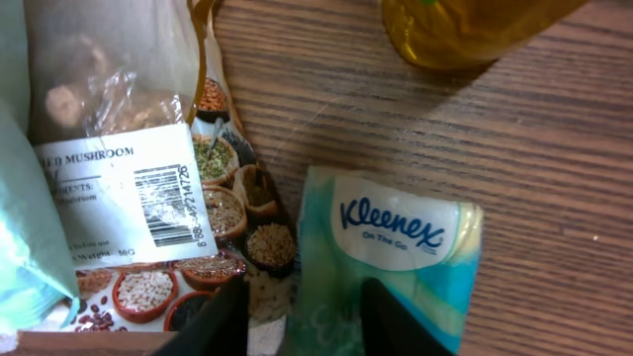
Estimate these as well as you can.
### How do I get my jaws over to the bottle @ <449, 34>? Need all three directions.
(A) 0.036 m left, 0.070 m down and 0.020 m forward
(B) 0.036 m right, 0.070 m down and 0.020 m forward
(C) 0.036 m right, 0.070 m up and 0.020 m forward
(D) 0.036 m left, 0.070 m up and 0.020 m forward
C

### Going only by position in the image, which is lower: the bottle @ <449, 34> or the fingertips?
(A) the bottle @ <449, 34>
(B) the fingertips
B

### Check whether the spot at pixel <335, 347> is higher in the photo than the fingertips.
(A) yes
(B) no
B

